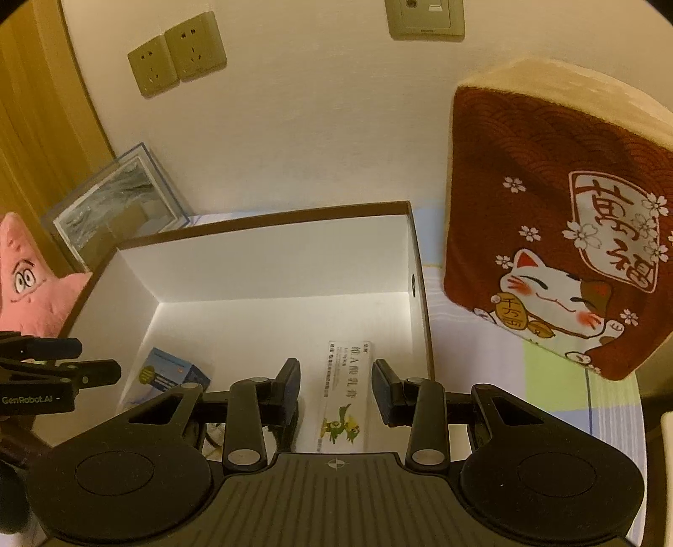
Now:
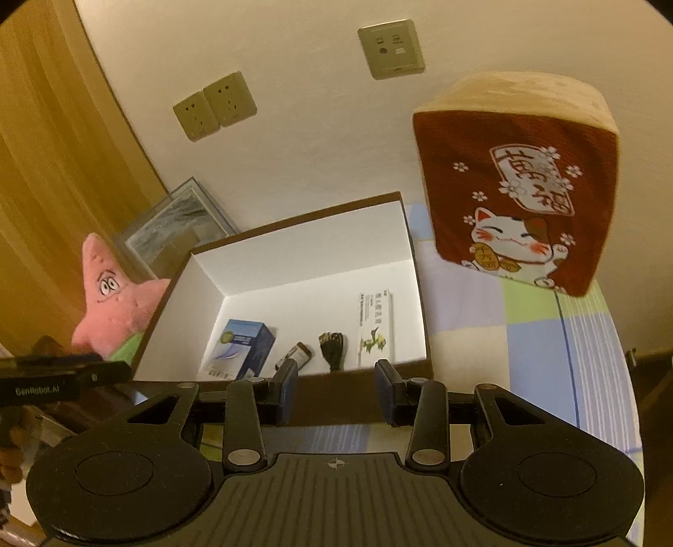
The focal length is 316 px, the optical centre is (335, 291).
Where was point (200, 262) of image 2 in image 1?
[128, 261]
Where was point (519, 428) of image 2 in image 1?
on the gripper
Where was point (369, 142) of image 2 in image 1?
[369, 120]
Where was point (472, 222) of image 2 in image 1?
[507, 265]
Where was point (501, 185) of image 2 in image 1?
[567, 227]
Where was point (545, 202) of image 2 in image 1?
[620, 266]
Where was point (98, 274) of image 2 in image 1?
[14, 264]
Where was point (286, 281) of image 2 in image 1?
[234, 297]
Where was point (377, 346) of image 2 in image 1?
[346, 435]
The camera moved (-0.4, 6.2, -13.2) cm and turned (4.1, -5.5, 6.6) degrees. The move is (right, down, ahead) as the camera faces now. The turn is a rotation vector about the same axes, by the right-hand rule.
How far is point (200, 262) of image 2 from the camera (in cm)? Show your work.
In image 1: (128, 261)
Lens distortion: too large to triangulate
Depth ≈ 48.9 cm
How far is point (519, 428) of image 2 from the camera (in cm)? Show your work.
In image 1: it moves with the camera, so can't triangulate
Depth ≈ 6.1 cm
